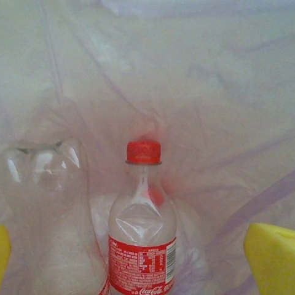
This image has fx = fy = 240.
### Compute the displacement from the fingertips to the binned bottles at column 142, row 246 in the end-effector frame.
[A] right: 0.014 metres / down: 0.086 metres / forward: 0.072 metres
[B] right: 0.014 metres / up: 0.086 metres / forward: 0.072 metres
[A] right: 0.014 metres / down: 0.086 metres / forward: 0.072 metres

